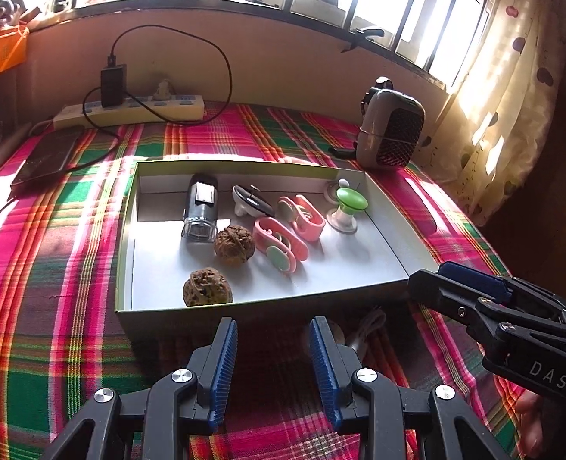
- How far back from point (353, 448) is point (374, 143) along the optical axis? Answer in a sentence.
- That's about 249 mm.
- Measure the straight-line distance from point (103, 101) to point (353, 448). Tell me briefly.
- Close to 508 mm.
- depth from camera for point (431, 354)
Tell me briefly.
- Roughly 176 mm.
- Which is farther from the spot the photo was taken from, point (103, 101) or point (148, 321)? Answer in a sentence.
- Point (103, 101) is the farther one.
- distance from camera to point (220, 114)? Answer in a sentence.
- It's 432 mm away.
